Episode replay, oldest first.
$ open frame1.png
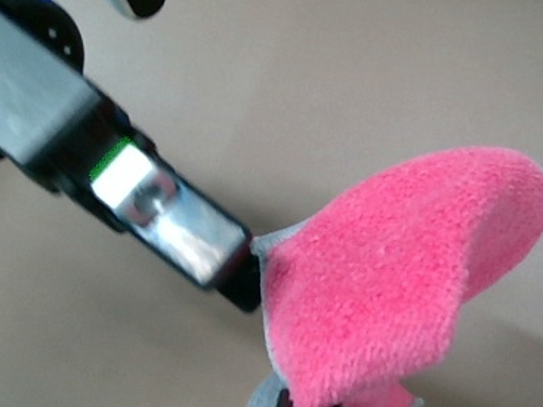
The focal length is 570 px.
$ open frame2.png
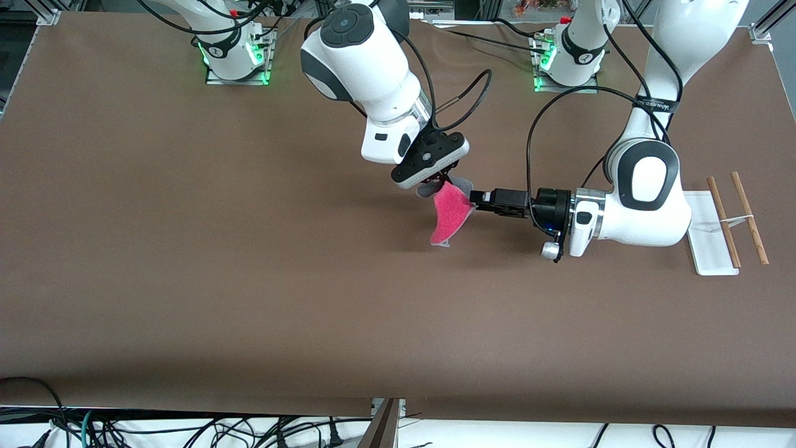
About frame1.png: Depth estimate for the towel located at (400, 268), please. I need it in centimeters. Roughly 15.1 cm.
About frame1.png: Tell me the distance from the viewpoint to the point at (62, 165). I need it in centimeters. Roughly 20.8 cm.
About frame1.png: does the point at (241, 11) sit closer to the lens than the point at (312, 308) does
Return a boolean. False
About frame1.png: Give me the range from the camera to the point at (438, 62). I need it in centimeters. Roughly 54.3 cm.
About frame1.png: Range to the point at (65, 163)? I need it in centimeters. Roughly 20.8 cm.
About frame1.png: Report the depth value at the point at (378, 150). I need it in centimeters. Roughly 55.0 cm.
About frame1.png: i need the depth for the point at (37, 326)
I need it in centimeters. Roughly 69.5 cm.
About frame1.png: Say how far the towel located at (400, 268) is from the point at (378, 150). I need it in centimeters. Roughly 41.1 cm.
